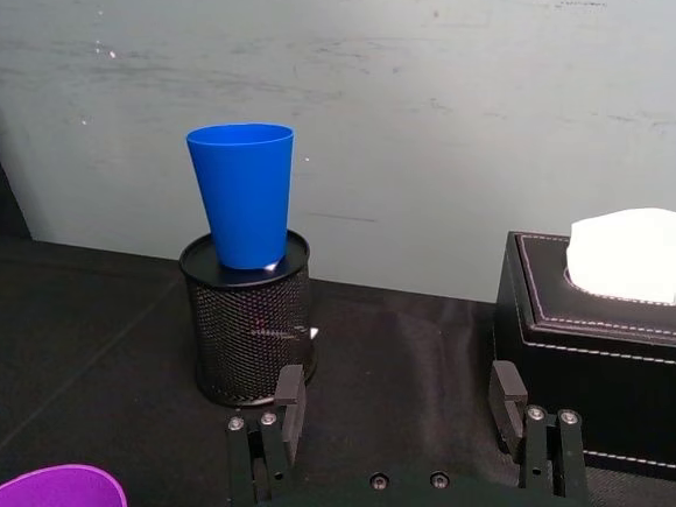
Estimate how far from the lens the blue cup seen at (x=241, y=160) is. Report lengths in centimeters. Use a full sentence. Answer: Measured from the camera, the blue cup seen at (x=241, y=160) is 25.0cm away.
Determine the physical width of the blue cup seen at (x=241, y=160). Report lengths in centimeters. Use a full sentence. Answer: The width across the blue cup seen at (x=241, y=160) works out to 5.0cm.
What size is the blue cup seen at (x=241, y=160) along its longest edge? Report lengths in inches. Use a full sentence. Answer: The estimated length of the blue cup seen at (x=241, y=160) is 3.7in.
